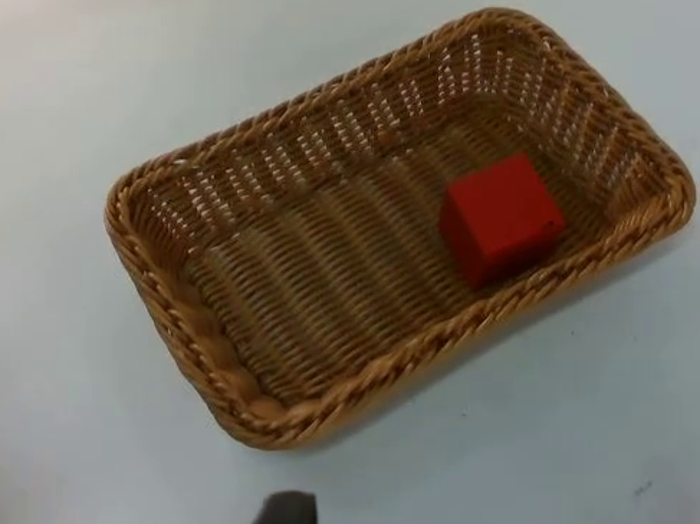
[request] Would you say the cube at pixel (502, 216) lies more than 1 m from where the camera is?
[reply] no
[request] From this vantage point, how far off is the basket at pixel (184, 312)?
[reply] 0.465 m
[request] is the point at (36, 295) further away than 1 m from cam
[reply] no
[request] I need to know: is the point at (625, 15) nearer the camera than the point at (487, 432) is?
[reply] no
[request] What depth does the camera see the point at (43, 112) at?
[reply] 0.625 m
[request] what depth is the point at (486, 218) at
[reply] 0.482 m
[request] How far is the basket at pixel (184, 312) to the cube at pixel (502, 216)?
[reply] 0.180 m
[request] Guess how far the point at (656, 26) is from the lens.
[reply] 0.656 m
